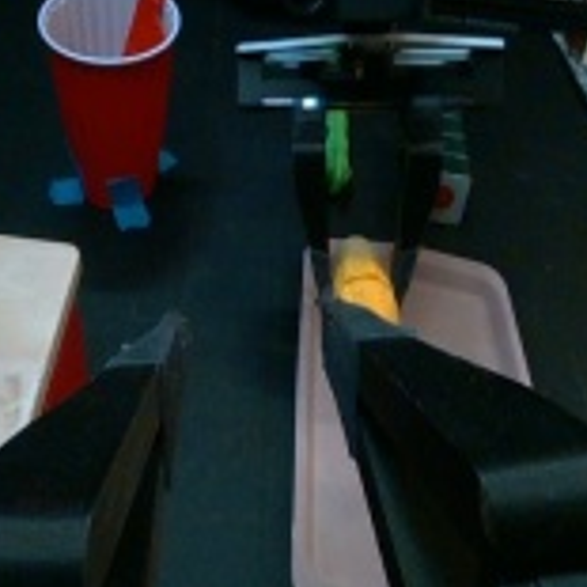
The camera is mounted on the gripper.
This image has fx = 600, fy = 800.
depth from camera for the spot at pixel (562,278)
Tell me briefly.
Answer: Somewhere near 42.5 centimetres.
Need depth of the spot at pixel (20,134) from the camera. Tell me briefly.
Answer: 43.5 centimetres.
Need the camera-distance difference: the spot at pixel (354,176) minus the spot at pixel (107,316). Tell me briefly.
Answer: The spot at pixel (354,176) sits 10.3 centimetres further back.
